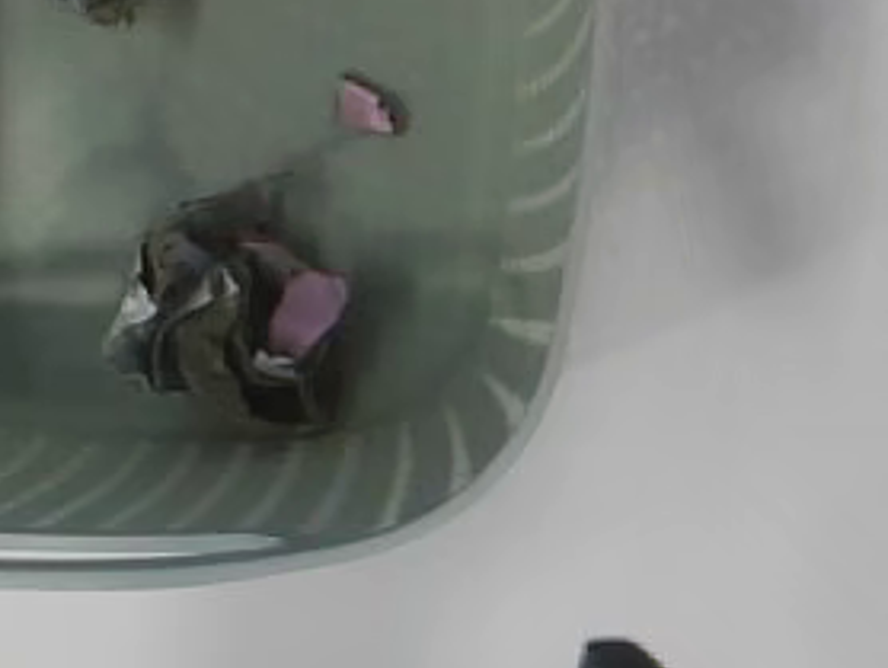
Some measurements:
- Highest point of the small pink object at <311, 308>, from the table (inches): 0.9
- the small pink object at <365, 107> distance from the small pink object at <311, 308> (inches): 1.7
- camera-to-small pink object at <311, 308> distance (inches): 10.9
